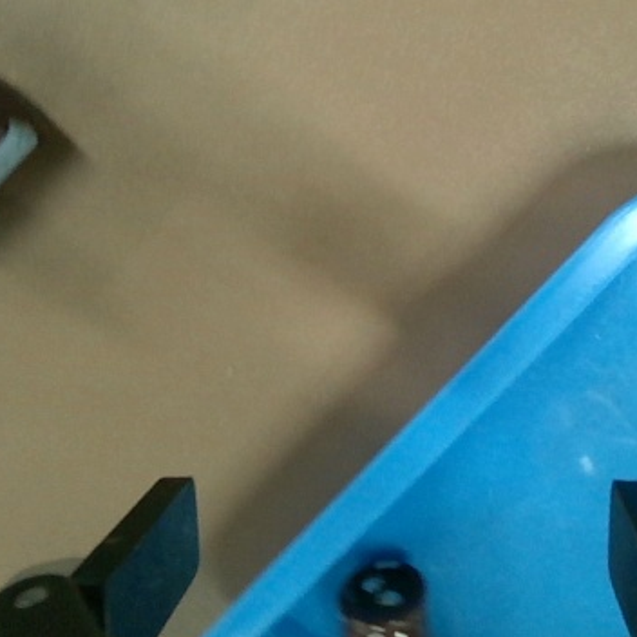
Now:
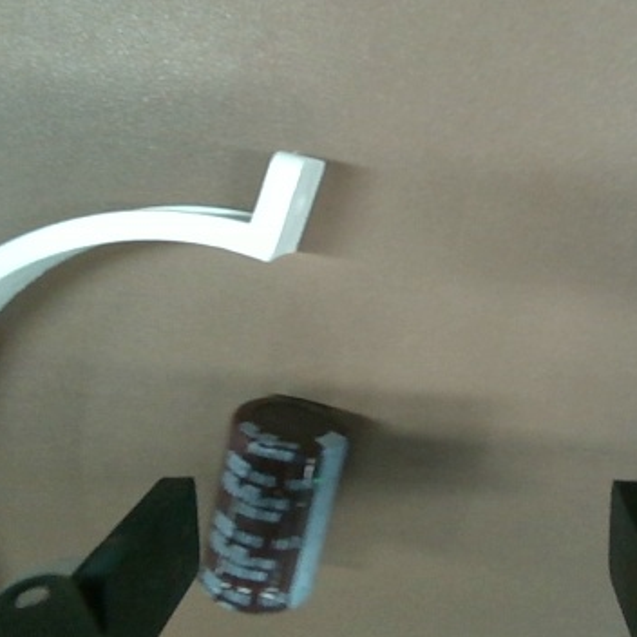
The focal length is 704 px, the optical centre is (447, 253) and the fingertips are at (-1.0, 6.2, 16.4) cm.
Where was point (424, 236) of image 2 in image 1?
[201, 20]
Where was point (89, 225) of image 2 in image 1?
out of view
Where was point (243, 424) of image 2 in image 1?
out of view
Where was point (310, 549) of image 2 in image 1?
out of view
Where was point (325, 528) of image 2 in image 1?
out of view
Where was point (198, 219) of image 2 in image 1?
out of view
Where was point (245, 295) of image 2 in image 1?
out of view
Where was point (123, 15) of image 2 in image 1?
out of view
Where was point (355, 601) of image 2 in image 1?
out of view
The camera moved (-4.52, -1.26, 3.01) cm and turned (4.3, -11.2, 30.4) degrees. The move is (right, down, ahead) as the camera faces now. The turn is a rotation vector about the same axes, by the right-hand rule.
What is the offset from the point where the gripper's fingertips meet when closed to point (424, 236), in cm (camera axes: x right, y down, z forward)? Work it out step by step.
Match in image 1: (201, 20)
Lens distortion: small
With the camera's turn undone = (201, 20) rotated by (-4.3, 11.2, -30.4) degrees = (281, 197)
Shift in x = 281 - 424 = -143 px
Pixels from centre = 281 - 447 = -166 px
Depth = (focal length * move right - pixels from centre * move ahead) / shift = (704 * (-4.52) - (-166) * 3.01) / (-143) = (-3182.08 - (-499.66)) / (-143) = -2682.42 / (-143) = 18.8 cm
Right of the camera = (x - centre x) * depth / focal length = (424 - 447) * 18.8 / 704 = -0.6 cm
Down from the camera = (y - centre y) * depth / focal length = (236 - 253) * 18.8 / 704 = -0.5 cm
From the fingertips = (right, down, depth) - fingertips = (-0.6, -0.5, 18.8) - (-1.0, 6.2, 16.4) = (0.4, -6.7, 2.4) cm
Between the fingers? no
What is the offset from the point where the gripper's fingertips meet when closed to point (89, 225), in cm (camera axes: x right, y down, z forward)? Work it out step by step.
Match in image 1: out of view, so can't triangulate
Estimated depth ~ 15.9 cm
Right of the camera = (x - centre x) * depth / focal length = (89 - 447) * 15.9 / 704 = -8.1 cm
Down from the camera = (y - centre y) * depth / focal length = (225 - 253) * 15.9 / 704 = -0.6 cm
From the fingertips = (right, down, depth) - fingertips = (-8.1, -0.6, 15.9) - (-1.0, 6.2, 16.4) = (-7.1, -6.8, -0.5) cm
Between the fingers? no
